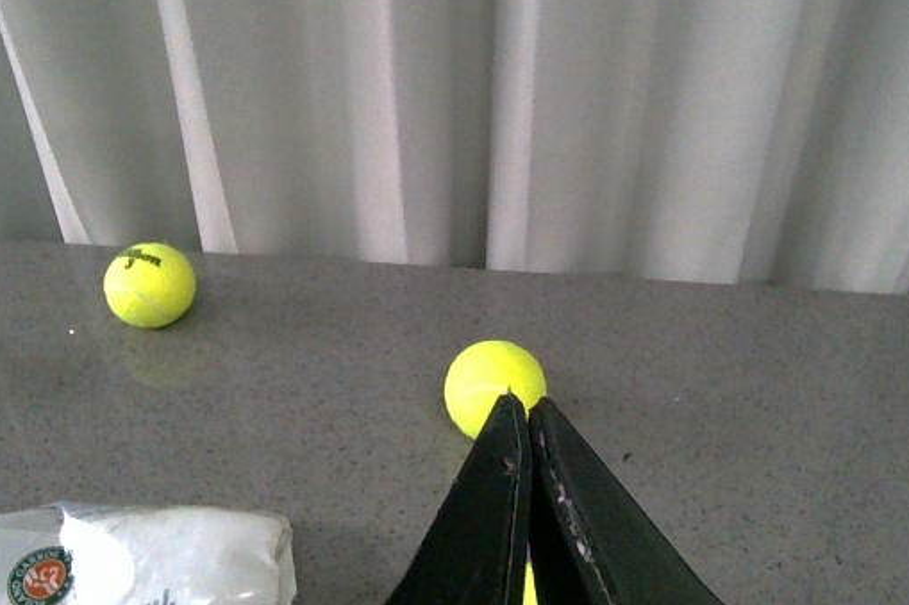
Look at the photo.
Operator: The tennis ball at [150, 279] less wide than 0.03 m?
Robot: nope
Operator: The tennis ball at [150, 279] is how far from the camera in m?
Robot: 0.56
